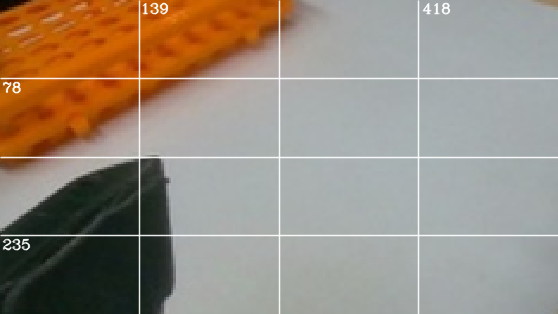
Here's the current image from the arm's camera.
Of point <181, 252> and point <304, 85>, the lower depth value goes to point <181, 252>.
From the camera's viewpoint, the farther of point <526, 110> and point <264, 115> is point <264, 115>.
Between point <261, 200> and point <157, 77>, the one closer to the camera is point <261, 200>.
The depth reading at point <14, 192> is 38 centimeters.
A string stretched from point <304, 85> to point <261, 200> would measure 11 centimeters.
